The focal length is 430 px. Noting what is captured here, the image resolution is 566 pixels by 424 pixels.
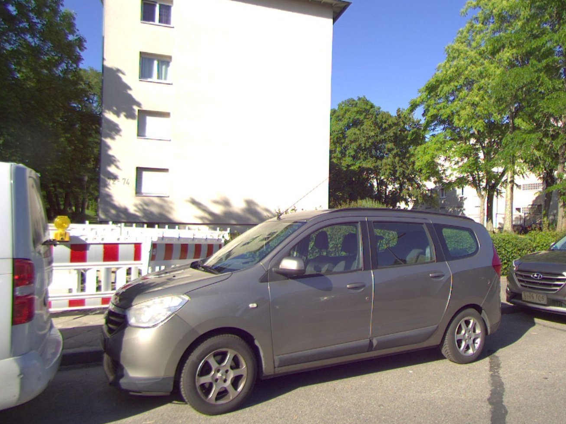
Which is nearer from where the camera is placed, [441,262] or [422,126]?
[441,262]

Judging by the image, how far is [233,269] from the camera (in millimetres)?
3592

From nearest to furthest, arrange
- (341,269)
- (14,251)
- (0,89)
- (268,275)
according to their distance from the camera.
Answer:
(14,251) < (268,275) < (341,269) < (0,89)

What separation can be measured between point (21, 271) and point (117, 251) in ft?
11.3

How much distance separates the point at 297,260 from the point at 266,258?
0.29m

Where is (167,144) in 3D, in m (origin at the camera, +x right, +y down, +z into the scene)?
(-5.74, -3.29, 22.08)

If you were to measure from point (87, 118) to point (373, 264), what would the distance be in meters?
25.1

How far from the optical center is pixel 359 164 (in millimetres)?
45599

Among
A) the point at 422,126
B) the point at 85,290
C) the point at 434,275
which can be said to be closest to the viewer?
the point at 434,275

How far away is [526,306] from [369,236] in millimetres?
4720

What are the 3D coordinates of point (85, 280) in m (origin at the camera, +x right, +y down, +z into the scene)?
(-3.65, 1.22, 8.27)

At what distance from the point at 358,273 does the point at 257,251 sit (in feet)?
3.37

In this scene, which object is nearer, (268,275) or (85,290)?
(268,275)

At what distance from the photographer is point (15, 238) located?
2977 mm

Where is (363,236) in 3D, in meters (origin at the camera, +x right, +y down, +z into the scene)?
(0.79, 0.23, 4.15)

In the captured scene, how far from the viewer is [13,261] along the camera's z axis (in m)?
2.94

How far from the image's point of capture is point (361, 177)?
47.3 m

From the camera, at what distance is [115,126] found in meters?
21.5

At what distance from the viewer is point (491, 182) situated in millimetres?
31648

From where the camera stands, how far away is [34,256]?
3186 millimetres

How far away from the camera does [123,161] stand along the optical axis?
70.7 ft

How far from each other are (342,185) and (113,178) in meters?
31.0

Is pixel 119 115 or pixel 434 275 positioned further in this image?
pixel 119 115
